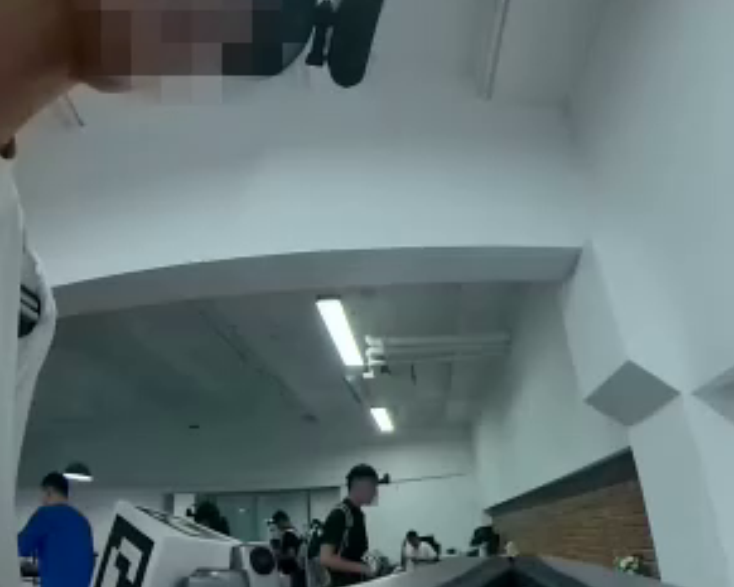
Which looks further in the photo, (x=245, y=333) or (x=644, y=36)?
(x=245, y=333)

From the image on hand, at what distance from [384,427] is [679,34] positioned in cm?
568.8

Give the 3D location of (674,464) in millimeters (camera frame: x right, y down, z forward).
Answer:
(918, 520, 823)

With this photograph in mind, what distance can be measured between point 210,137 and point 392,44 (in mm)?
957

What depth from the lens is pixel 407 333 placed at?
385.9cm

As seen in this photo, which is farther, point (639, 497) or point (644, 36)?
point (639, 497)

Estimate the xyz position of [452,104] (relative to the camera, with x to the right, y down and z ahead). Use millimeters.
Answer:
(364, -947, 1833)

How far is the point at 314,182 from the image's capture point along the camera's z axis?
1.670 meters

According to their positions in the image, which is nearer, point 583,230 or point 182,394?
point 583,230

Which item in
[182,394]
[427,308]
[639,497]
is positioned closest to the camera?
[639,497]

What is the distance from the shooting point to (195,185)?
70.64 inches

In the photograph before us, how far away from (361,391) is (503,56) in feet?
11.903

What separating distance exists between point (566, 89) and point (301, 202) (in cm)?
136.4

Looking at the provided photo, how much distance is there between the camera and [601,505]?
1722 mm

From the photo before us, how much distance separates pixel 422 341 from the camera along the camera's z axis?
128.82 inches

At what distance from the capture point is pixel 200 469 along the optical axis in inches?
225.59

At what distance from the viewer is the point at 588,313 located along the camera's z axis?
3.968 feet

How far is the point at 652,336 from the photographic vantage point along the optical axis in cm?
94.5

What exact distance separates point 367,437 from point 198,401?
2582 millimetres

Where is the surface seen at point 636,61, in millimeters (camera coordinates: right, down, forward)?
(880, -919, 1089)

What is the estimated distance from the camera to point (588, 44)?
1.434 metres

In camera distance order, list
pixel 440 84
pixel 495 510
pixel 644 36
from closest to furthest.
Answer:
pixel 644 36
pixel 440 84
pixel 495 510

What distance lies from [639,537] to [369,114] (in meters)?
2.503
